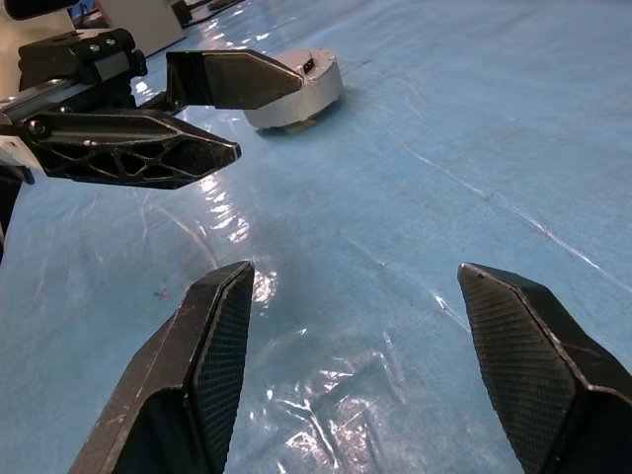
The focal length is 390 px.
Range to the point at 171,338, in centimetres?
6.8

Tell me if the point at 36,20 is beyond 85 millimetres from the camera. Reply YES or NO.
YES

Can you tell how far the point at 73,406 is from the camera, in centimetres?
19.6

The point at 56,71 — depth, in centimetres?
15.9

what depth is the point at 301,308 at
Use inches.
7.4

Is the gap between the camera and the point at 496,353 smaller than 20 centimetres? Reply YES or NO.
YES

